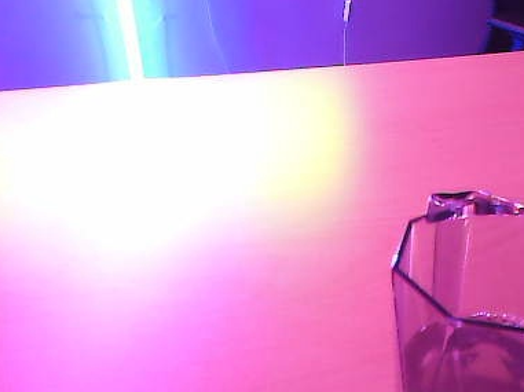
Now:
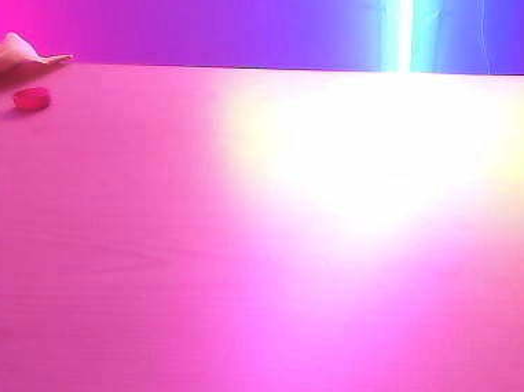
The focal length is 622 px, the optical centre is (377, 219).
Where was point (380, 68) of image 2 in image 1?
[109, 78]
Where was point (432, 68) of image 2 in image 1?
[168, 72]
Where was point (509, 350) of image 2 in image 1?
[186, 348]
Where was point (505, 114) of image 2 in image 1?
[203, 115]
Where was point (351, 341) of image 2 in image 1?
[10, 382]
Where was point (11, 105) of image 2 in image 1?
out of view
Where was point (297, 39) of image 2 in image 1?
[4, 57]
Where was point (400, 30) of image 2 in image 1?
[125, 38]
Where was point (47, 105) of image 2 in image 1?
out of view
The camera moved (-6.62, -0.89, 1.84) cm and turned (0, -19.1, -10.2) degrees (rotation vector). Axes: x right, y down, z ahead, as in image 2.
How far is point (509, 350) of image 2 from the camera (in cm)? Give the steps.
Match in image 1: (186, 348)
Lens distortion: small
With the camera's turn undone = (186, 348) rotated by (0, 19.1, 10.2) degrees = (379, 326)
Shift in x = 379 - 509 = -130 px
Pixels from centre = 379 - 377 = 2 px
Depth = (focal length × move right - pixels from centre × move ahead) / shift = (622 × (-6.62) - 2 × 1.84) / (-130) = (-4117.64 - 3.68) / (-130) = -4121.32 / (-130) = 31.7 cm
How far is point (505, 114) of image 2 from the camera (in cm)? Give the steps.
Match in image 1: (203, 115)
Lens distortion: small
With the camera's turn undone = (203, 115) rotated by (0, 19.1, 10.2) degrees = (434, 108)
Shift in x = 434 - 505 = -71 px
Pixels from centre = 434 - 377 = 57 px
Depth = (focal length × move right - pixels from centre × move ahead) / shift = (622 × (-6.62) - 57 × 1.84) / (-71) = (-4117.64 - 104.88) / (-71) = -4222.52 / (-71) = 59.5 cm
